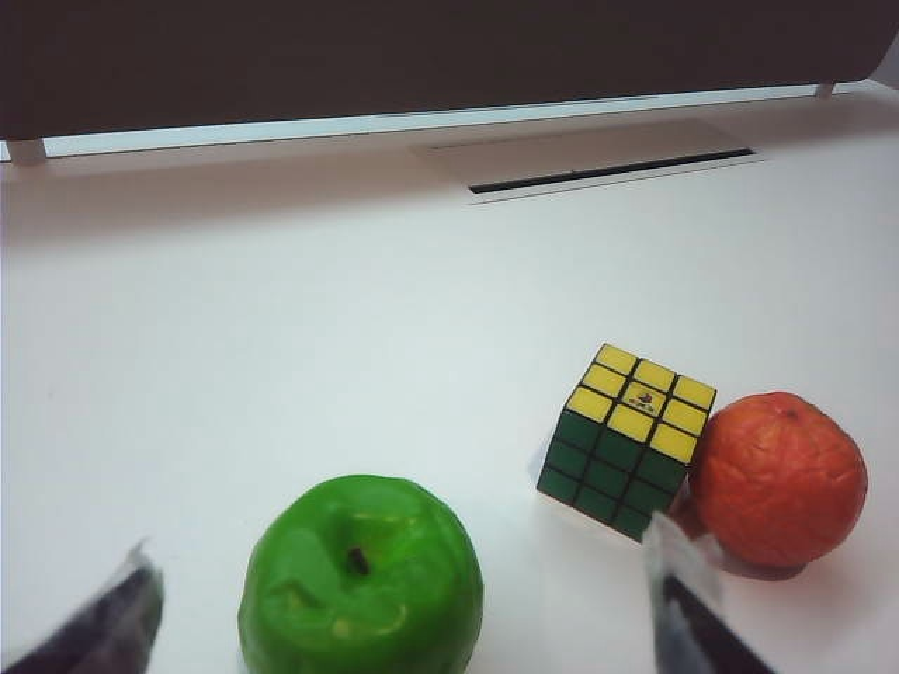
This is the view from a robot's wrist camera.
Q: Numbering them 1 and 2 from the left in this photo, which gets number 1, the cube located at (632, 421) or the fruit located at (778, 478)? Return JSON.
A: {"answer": "the cube"}
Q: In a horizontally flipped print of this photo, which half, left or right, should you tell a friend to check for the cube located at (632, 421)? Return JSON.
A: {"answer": "left"}
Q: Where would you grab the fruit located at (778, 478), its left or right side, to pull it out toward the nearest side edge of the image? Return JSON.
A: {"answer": "right"}
